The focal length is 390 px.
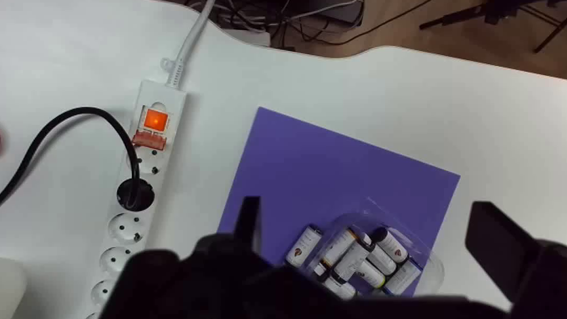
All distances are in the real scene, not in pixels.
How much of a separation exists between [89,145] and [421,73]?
43.3 centimetres

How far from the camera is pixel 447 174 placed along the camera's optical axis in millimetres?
567

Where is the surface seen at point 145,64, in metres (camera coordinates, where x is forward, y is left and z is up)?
(0.450, 0.158, 0.109)

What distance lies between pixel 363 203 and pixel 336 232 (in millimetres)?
56

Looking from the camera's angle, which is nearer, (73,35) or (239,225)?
(239,225)

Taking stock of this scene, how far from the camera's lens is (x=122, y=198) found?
43.0cm

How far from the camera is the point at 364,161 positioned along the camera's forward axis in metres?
0.53

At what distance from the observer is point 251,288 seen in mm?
92

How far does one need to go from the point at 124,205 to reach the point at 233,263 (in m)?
0.36

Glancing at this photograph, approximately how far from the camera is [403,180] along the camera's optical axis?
0.55 meters

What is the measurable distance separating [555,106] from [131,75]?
610mm

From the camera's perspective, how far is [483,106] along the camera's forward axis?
22.00 inches

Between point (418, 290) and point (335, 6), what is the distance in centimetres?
92.3

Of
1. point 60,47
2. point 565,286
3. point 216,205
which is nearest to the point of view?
point 565,286

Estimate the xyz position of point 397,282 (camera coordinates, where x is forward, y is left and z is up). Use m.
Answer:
(0.540, -0.163, -0.175)

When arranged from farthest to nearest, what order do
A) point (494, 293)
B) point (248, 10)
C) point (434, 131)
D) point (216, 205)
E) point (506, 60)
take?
point (506, 60) > point (248, 10) > point (494, 293) > point (434, 131) > point (216, 205)

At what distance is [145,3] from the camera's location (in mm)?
439

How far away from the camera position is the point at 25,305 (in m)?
0.48

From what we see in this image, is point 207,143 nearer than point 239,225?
No

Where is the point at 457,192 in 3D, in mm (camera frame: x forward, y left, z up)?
(578, -264, -51)

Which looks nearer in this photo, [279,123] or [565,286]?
[565,286]

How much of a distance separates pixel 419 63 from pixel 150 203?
1.285 feet

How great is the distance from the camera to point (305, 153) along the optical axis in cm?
51.2
